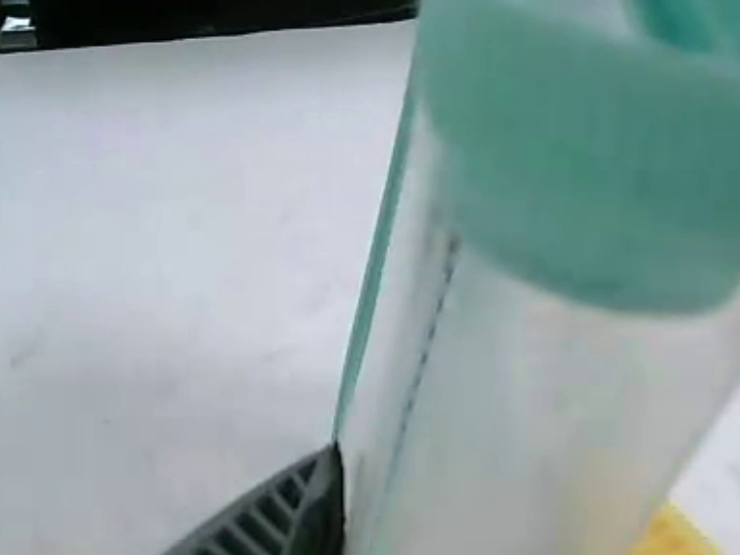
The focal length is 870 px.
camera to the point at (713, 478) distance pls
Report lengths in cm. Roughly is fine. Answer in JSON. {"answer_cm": 28}
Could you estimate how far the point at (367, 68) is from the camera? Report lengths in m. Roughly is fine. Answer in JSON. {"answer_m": 0.44}
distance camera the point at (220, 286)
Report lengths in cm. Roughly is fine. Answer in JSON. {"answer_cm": 33}
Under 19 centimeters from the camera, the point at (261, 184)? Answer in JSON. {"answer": false}
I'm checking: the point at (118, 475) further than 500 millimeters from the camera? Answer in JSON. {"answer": false}
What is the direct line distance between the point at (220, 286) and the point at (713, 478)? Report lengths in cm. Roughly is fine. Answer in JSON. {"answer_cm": 19}
